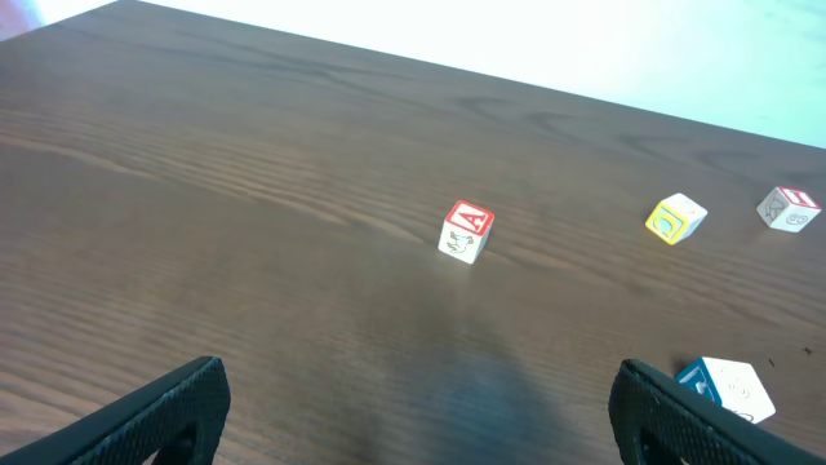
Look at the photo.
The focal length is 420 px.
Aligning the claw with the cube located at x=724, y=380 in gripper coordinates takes 180 mm to the right and 110 mm down.
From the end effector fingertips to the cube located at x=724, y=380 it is 238 mm.
